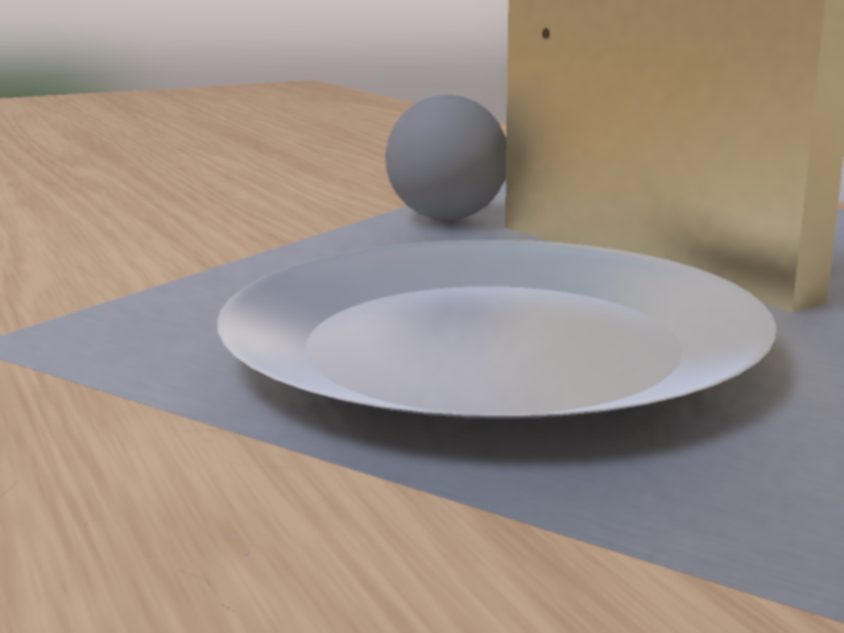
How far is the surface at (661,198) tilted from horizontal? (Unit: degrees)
approximately 90 deg
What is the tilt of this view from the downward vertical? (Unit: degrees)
approximately 72 deg
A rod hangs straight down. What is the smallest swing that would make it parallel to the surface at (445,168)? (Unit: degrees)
approximately 0 deg
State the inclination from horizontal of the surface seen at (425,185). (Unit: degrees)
approximately 75 deg
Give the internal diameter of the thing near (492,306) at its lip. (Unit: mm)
approximately 192 mm
